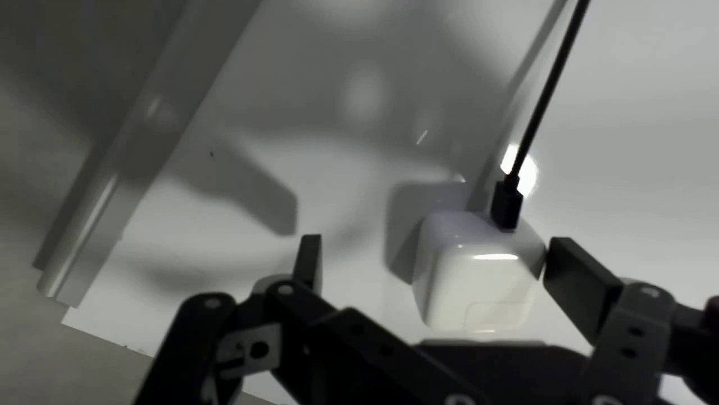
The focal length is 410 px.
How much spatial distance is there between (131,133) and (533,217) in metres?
0.168

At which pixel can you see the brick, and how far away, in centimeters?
[478,287], 16.7 centimeters

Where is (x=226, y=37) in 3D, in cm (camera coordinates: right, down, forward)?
(-4.7, -5.7, 14.1)

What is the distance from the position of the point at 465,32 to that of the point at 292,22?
2.42 inches

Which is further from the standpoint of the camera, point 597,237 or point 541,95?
point 597,237

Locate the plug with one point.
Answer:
(506, 205)

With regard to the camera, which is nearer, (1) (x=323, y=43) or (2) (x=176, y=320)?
(2) (x=176, y=320)

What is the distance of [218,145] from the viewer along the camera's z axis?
6.30 inches

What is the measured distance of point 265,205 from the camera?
173 millimetres

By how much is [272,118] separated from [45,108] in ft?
0.270

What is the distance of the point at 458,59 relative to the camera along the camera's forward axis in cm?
15.3

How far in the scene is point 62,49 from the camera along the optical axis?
0.472 feet

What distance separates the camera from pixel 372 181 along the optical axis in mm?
172

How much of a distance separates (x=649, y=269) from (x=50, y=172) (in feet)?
0.894

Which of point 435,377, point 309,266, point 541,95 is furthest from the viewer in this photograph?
point 541,95

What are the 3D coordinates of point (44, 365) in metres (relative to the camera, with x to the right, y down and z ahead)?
(-0.160, 0.081, 0.207)

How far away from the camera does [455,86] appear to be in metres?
0.157

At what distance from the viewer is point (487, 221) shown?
0.559ft

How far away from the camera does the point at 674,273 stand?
0.207 meters
